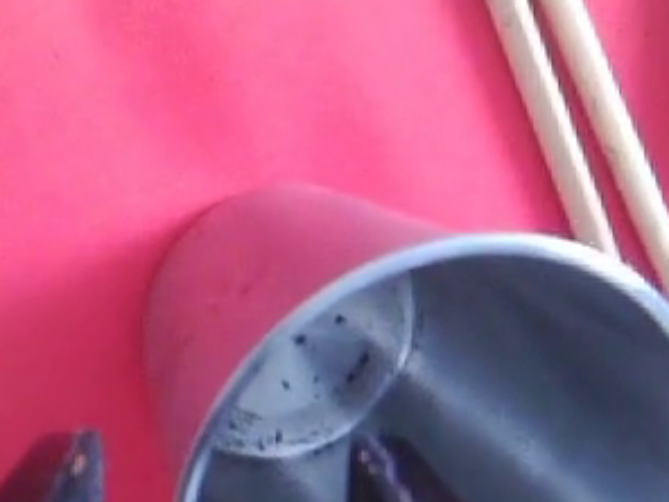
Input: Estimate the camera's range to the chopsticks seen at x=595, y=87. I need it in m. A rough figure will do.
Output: 0.23 m
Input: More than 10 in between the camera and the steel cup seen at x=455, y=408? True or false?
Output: False
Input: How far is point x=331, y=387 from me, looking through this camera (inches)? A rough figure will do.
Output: 9 in
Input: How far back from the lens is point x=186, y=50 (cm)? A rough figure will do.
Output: 20 cm
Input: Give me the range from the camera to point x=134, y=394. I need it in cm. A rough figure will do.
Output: 21 cm
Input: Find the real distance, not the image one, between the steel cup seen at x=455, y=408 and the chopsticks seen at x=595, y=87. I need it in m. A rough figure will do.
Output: 0.07 m
